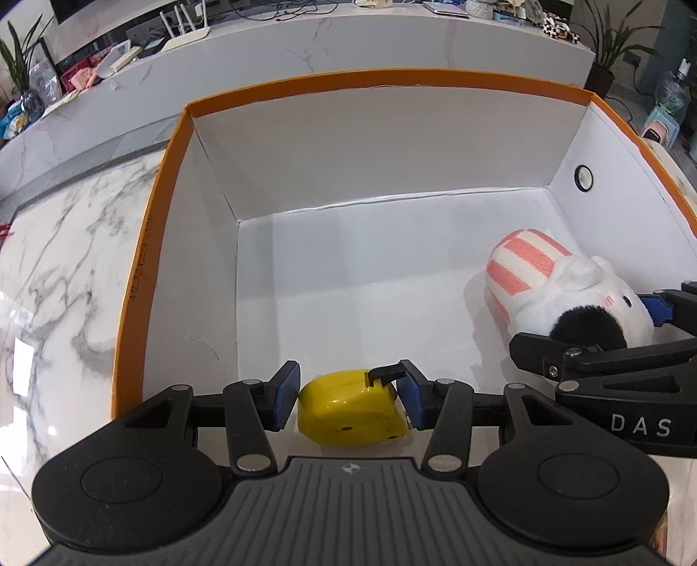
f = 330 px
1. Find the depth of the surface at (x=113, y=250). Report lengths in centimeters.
roughly 26 cm
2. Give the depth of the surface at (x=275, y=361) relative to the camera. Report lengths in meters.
roughly 0.20 m
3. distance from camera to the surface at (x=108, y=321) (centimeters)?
roughly 22 cm
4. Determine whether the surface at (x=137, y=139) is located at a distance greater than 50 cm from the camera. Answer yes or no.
yes
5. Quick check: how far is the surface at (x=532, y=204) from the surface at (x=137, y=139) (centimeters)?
roughly 145 cm
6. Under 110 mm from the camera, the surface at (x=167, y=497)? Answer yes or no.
yes
